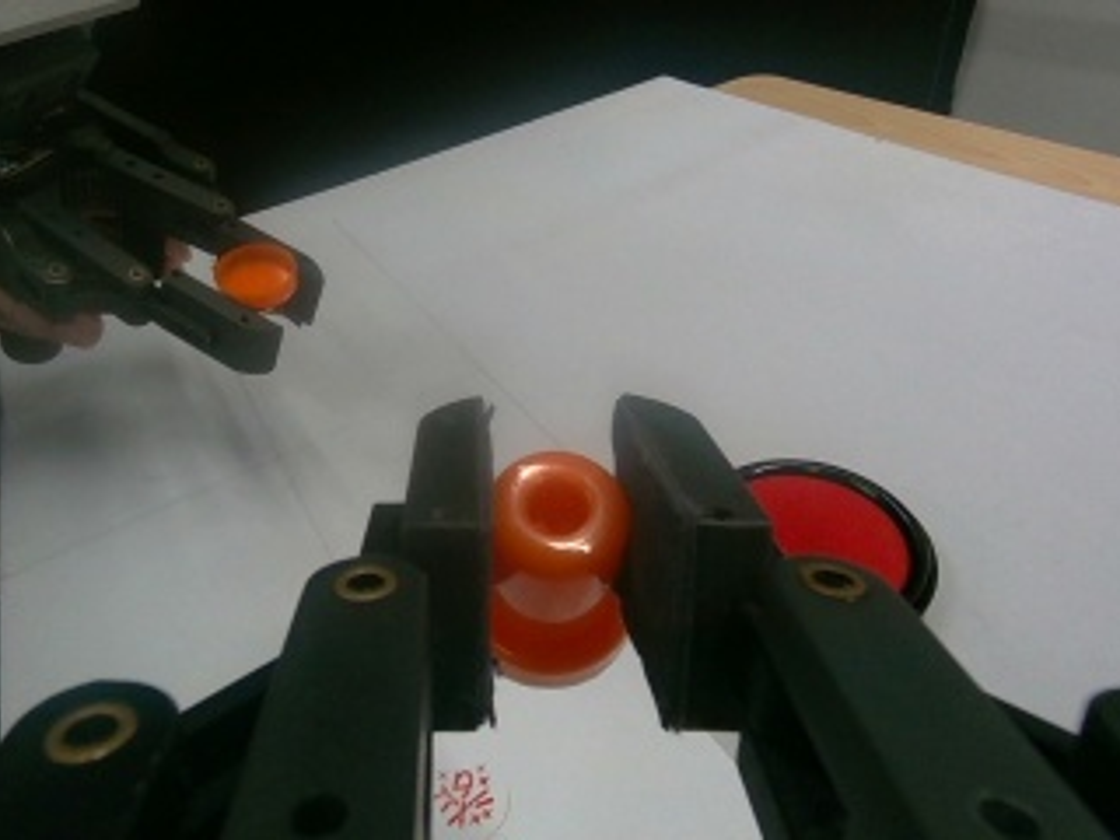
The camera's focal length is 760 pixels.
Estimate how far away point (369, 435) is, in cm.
30.6
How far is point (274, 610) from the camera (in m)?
0.245
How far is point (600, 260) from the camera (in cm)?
38.4
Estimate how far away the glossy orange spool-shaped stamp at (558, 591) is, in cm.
9.5
